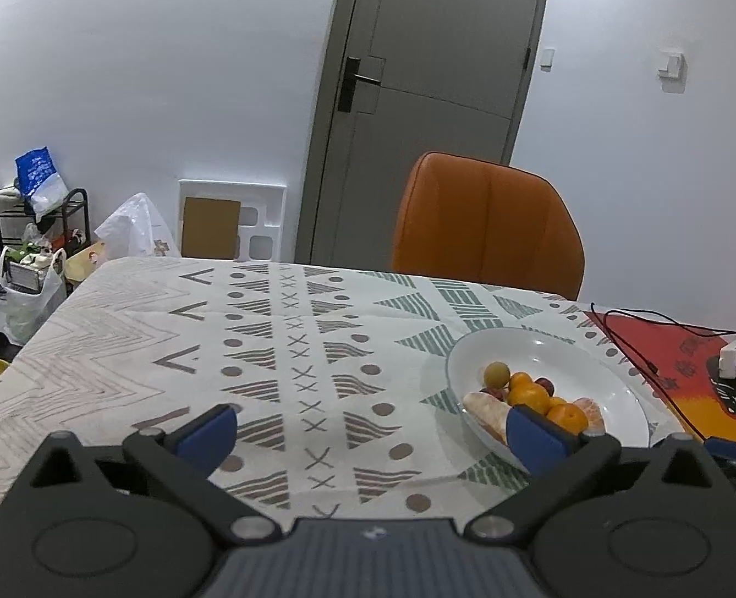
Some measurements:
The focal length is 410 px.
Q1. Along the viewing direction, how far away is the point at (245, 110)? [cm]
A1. Approx. 147.8 cm

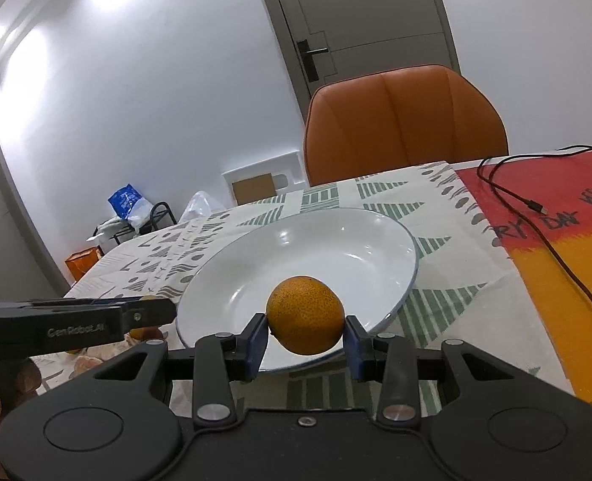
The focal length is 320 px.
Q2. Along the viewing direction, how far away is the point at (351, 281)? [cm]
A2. Approx. 27.2 cm

